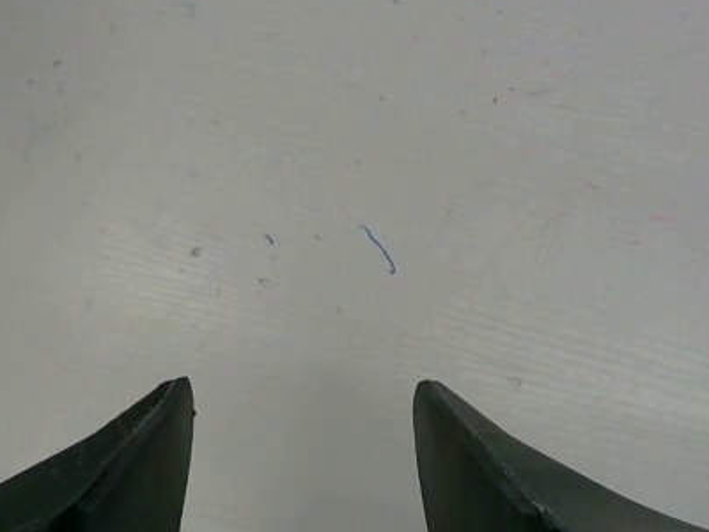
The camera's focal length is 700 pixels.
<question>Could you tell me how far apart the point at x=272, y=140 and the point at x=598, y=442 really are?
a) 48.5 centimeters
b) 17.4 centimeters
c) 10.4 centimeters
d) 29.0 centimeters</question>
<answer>b</answer>
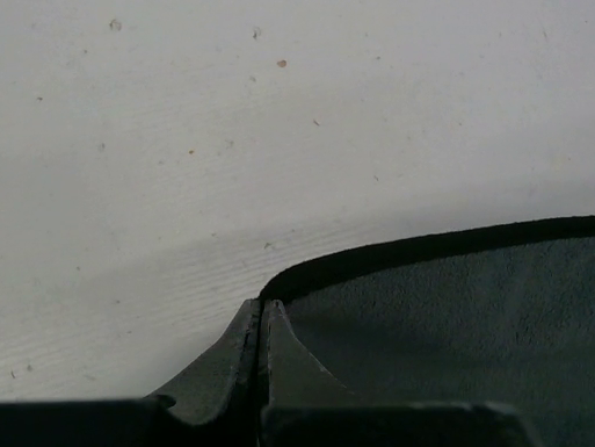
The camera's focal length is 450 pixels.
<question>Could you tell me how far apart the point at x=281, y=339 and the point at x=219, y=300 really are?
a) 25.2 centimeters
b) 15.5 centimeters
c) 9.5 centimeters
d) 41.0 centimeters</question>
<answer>b</answer>
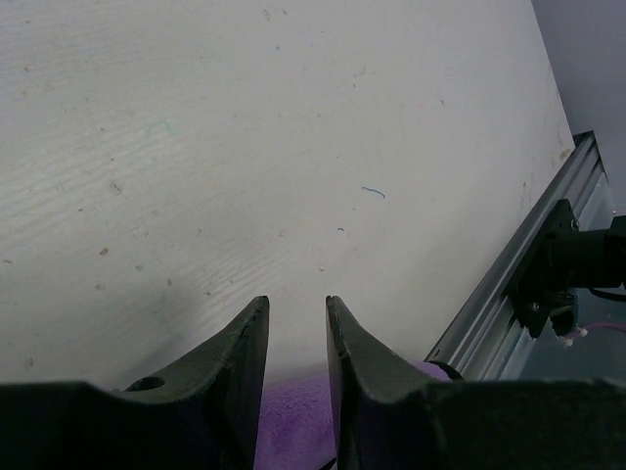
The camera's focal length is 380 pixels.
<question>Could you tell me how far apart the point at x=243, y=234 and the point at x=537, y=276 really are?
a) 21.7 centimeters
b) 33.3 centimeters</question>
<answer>b</answer>
